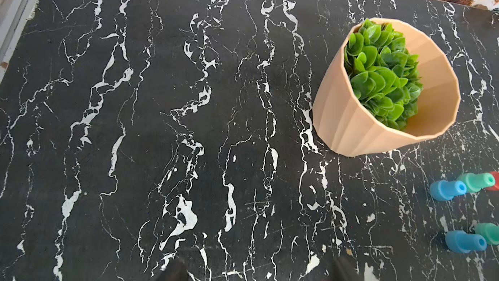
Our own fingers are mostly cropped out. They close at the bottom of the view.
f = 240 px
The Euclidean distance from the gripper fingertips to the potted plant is 201 millimetres.
